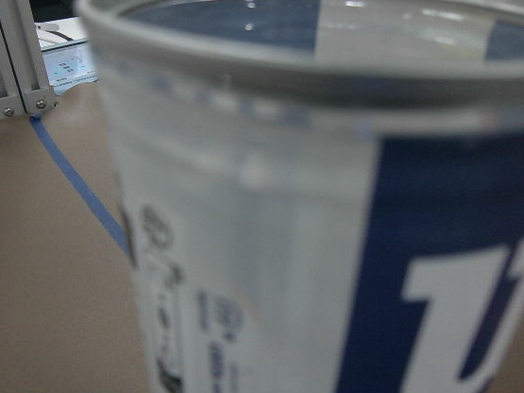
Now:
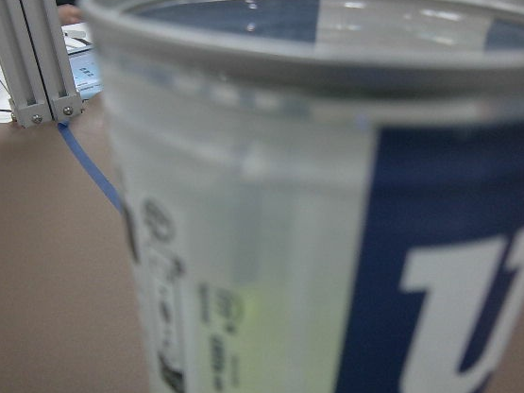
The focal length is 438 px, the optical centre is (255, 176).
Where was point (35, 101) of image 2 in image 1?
[7, 94]
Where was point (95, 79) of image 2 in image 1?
[75, 75]
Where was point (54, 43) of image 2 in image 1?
[26, 36]
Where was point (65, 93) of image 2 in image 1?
[38, 87]
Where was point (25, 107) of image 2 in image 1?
out of view
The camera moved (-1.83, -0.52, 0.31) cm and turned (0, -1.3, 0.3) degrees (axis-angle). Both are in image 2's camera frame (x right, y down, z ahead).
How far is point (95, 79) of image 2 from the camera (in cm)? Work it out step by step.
Same point in image 1: (75, 75)
Lens distortion: small
With the camera's turn undone = (75, 75) rotated by (0, 1.3, -0.3) degrees = (86, 77)
Parallax in x = 86 − 95 = -9 px, too small to triangulate
Estimated depth ≈ 76.6 cm
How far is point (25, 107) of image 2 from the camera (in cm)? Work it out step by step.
Same point in image 1: out of view, so can't triangulate
Estimated depth ≈ 44.9 cm
